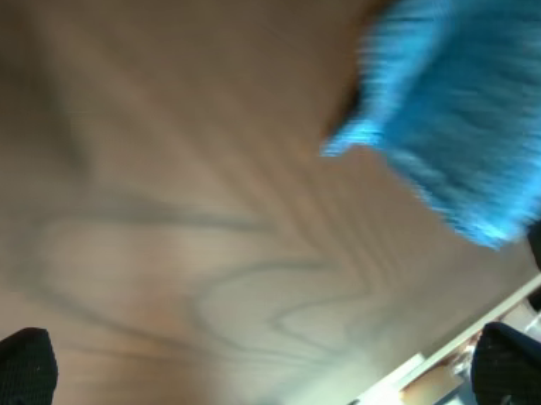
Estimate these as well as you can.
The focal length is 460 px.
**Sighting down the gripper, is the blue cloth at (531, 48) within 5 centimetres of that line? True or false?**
false

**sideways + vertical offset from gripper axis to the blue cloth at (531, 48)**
7.0 centimetres to the right / 5.3 centimetres up

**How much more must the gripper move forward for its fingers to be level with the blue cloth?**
4.6 centimetres

